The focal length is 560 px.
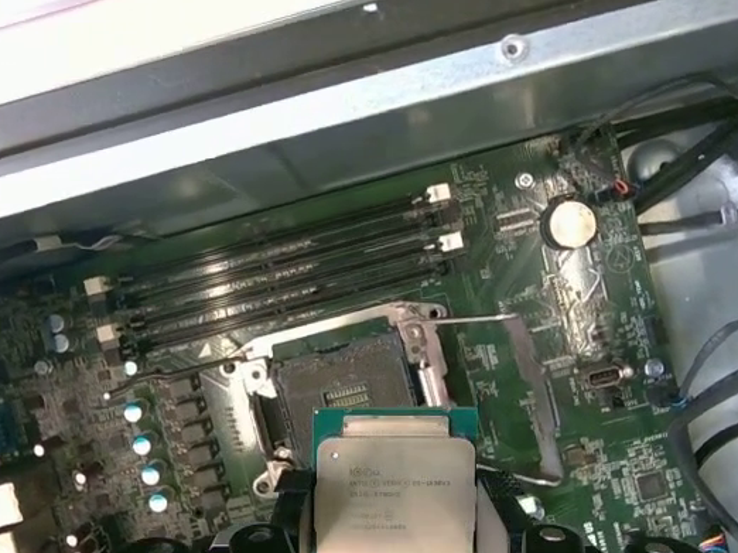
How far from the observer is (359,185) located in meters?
0.246

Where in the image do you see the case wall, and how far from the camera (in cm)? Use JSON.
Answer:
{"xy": [334, 88], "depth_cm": 9.8}

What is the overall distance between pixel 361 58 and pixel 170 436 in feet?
0.685

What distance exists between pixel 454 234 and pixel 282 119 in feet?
0.467

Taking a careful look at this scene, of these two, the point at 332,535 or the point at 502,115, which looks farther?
the point at 502,115

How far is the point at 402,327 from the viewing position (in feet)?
0.800

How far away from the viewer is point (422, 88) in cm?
9.8

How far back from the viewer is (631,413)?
0.251 meters

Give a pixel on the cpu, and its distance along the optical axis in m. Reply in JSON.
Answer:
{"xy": [392, 498], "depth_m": 0.143}

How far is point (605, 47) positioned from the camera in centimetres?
9.8

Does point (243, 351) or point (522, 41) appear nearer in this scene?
point (522, 41)

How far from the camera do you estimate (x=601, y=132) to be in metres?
0.243

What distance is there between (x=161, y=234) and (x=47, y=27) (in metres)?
0.121

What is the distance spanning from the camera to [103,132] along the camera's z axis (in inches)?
3.86

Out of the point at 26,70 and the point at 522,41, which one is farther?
the point at 26,70

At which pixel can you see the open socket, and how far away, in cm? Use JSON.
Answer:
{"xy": [344, 392], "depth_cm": 24.8}

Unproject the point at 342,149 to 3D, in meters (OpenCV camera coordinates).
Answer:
(-0.008, -0.039, 0.172)

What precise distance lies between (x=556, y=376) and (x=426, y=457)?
0.127m

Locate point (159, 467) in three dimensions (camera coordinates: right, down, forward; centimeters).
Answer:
(-9.4, 8.5, 24.8)

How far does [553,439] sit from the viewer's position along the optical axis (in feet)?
0.821
